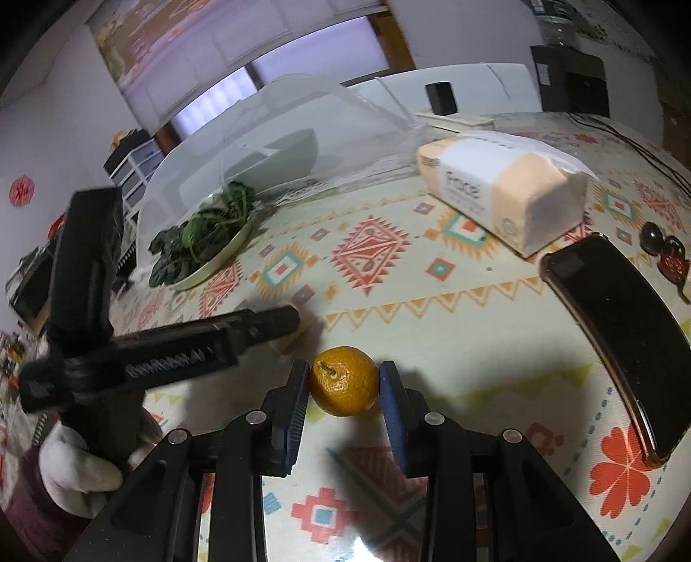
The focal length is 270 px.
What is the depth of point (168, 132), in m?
1.17
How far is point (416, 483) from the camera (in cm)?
9.9
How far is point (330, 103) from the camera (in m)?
0.29
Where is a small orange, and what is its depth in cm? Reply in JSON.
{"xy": [344, 377], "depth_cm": 10.6}
